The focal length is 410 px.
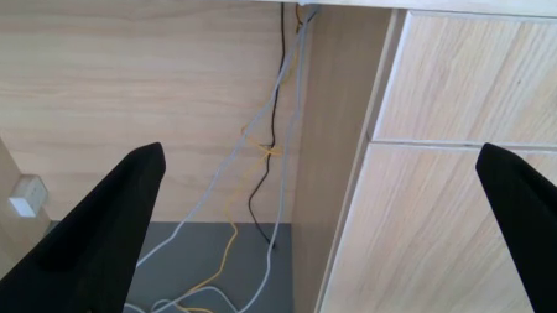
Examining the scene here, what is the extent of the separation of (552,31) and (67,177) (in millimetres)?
1145

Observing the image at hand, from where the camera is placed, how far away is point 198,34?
0.852 metres

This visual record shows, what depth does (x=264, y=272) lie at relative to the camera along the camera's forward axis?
3.813ft

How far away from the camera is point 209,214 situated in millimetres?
1251

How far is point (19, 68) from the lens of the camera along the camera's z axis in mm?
910

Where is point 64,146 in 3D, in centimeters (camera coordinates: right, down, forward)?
(-52.6, -2.3, 106.2)

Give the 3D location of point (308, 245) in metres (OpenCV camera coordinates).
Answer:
(0.061, 0.172, 0.791)

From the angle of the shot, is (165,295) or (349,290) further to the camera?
(165,295)

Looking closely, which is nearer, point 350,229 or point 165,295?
point 350,229

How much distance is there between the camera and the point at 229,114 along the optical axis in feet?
3.246

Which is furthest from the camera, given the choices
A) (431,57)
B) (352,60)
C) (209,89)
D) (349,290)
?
(209,89)

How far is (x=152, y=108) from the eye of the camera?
980 millimetres

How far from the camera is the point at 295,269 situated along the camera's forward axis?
1082 mm

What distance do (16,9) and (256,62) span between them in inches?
18.23

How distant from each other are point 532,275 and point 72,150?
1.133 m

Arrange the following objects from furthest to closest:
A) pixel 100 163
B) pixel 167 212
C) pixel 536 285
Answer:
pixel 167 212
pixel 100 163
pixel 536 285

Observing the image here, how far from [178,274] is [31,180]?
454mm

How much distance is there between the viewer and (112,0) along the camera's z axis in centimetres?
81.1

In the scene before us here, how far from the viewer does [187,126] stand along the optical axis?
3.337 feet

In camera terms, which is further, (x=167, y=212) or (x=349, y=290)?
(x=167, y=212)

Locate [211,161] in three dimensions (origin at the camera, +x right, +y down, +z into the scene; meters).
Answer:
(-0.171, 0.015, 1.098)

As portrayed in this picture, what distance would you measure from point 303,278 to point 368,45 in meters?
0.602

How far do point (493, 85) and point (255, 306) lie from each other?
93.1 centimetres
